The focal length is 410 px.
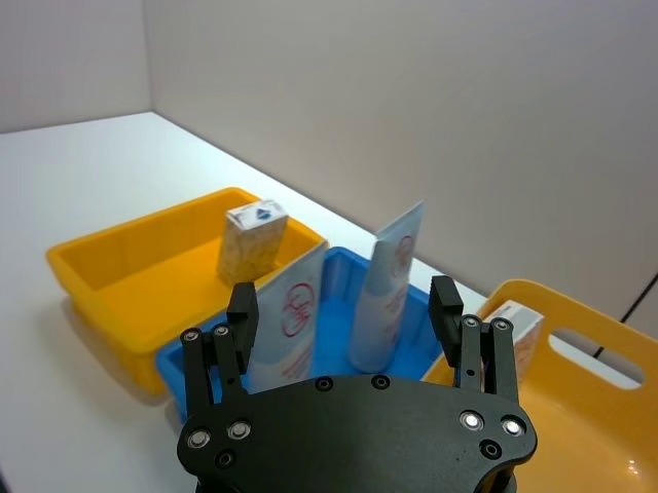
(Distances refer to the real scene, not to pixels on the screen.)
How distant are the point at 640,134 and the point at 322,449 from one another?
384mm

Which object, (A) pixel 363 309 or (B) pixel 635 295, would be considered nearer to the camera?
(A) pixel 363 309

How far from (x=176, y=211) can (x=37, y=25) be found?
19.76 inches

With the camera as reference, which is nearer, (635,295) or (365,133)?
(635,295)

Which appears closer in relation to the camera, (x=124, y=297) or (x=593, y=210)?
(x=593, y=210)

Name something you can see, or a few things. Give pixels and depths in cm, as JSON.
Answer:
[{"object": "taller pale blue-white pouch", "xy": [385, 272], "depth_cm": 31.3}]

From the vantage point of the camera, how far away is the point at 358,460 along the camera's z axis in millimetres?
95

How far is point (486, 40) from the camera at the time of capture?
0.392 metres

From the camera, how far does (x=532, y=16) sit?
1.186 ft

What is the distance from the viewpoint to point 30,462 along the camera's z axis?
0.967 ft

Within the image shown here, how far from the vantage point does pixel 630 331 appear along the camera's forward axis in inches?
12.35

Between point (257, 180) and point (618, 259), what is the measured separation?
51.6cm

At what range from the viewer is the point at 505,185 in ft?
1.428

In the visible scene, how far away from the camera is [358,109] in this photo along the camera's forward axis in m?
0.529

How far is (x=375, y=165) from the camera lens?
0.549m

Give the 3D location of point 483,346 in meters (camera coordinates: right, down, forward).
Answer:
(0.057, 0.038, 0.150)

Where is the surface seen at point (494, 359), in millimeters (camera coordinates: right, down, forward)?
(57, 40, 141)

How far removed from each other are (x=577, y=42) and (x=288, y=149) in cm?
41.5
